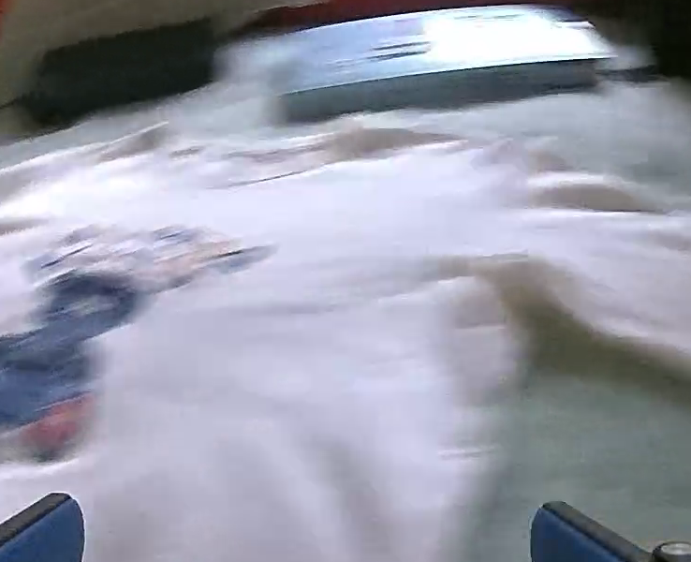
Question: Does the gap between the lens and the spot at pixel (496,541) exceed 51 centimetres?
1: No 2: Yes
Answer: 1

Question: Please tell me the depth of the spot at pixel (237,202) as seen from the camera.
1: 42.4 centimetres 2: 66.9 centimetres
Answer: 1

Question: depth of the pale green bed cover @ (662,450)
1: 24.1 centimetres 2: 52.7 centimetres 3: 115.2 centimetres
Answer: 1

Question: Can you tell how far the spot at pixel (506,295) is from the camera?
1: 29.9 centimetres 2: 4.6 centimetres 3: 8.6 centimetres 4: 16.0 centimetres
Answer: 1

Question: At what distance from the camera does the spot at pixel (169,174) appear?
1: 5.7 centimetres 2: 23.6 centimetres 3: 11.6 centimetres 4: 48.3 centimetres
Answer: 4

